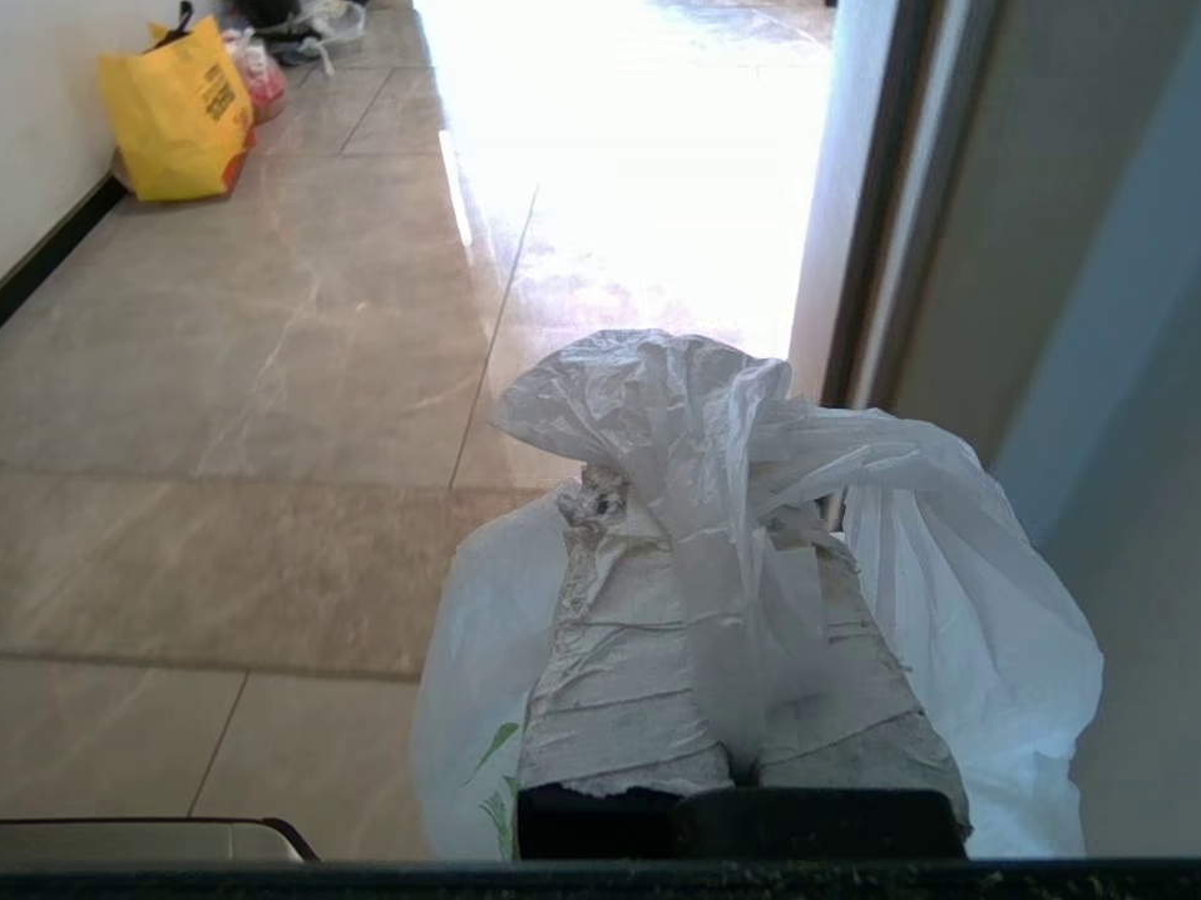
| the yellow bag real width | 0.8 feet |
